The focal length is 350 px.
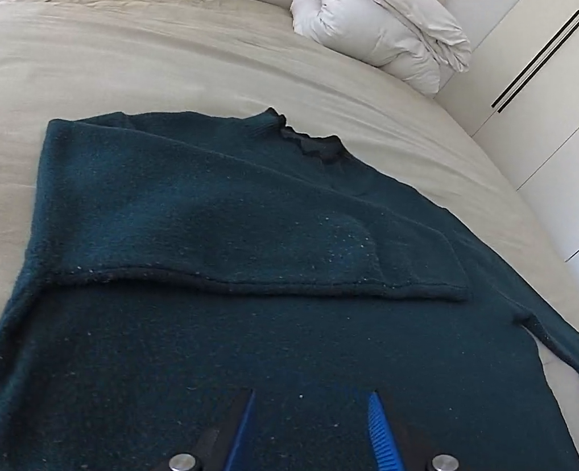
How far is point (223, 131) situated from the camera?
0.273m

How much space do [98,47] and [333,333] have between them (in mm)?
412

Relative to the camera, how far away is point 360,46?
959mm

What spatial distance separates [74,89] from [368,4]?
36.96 inches

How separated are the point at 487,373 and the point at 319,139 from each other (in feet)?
0.870

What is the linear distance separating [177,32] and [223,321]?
0.516 meters

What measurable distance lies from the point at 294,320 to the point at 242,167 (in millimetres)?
120

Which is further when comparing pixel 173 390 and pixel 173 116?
pixel 173 116

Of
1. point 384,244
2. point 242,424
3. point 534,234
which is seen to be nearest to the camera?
point 242,424

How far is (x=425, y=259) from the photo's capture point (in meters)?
0.276

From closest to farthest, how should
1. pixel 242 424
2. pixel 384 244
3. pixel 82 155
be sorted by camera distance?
pixel 242 424
pixel 82 155
pixel 384 244

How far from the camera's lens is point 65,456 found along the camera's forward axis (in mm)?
83

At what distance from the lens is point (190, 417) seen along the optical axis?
117 mm

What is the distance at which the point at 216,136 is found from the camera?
0.265 metres

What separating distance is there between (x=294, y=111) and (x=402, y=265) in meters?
0.248

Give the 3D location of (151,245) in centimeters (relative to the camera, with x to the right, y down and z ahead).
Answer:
(-6.8, 0.3, 16.5)

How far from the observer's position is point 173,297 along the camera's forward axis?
0.501 feet

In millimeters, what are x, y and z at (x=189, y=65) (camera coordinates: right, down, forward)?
(-125, -216, 387)

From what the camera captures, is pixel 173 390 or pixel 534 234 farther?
pixel 534 234

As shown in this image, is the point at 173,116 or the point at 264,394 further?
the point at 173,116

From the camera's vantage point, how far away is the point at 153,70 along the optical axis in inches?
13.27

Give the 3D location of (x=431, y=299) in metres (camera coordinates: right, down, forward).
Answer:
(0.109, 0.046, 0.249)

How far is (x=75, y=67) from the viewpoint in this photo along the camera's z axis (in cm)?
27.8
